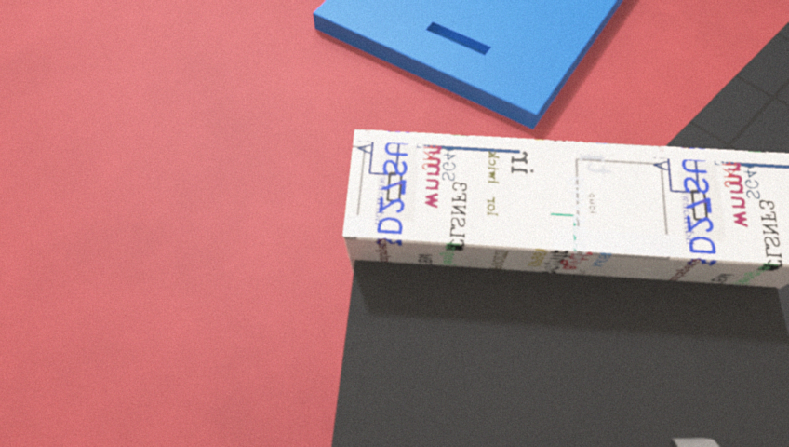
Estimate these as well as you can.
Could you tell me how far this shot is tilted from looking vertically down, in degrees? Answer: approx. 32 deg
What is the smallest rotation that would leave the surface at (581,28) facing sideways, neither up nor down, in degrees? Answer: approx. 90 deg
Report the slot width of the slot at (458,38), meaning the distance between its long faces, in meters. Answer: approx. 0.008 m
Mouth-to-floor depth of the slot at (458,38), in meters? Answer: approx. 0.005 m
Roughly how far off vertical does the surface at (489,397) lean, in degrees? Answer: approx. 90 deg
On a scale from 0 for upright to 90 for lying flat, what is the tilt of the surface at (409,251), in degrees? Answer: approx. 10 deg
